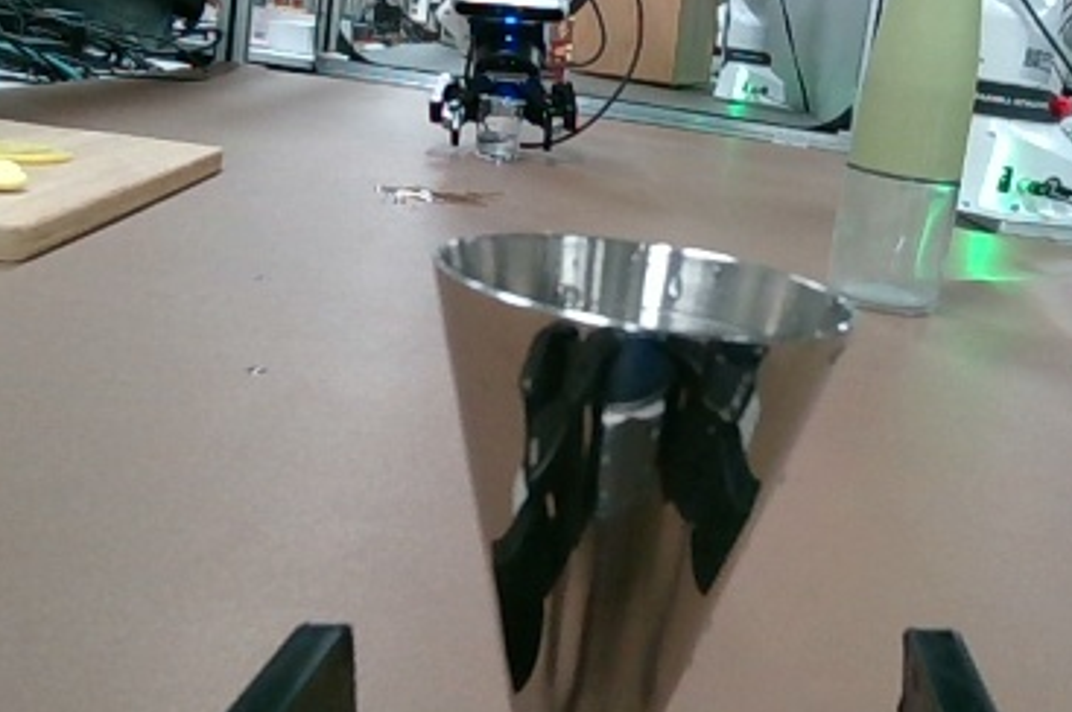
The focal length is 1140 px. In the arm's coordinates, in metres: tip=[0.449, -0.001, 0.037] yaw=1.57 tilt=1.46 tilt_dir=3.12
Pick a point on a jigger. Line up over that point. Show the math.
Jigger: at (629, 547)
Going straight down, the gripper lands at: (630, 664)
Offset right in the image ≈ -0.003 m
Offset up in the image ≈ -0.044 m (measured parallel to the ground, though from here the point appears above the landing spot)
Image right, in the arm's axes = (cos(yaw), sin(yaw)) = (cos(1.57), sin(1.57)) = (0.001, 1.000)
Image up, in the arm's axes = (-sin(yaw), cos(yaw)) = (-1.000, 0.001)
Move = offset right × image right + offset up × image up = -0.003 × (0.001, 1.000) + (-0.044) × (-1.000, 0.001) = (0.044, -0.003) m
New position = tip + move = (0.449, -0.001) + (0.044, -0.003) = (0.493, -0.004) m
Distance to move = √(0.044² + (-0.003)²) = 0.044 m
Lined up before moving (within 0.02 m)? 0.044 ≥ 0.02, so no
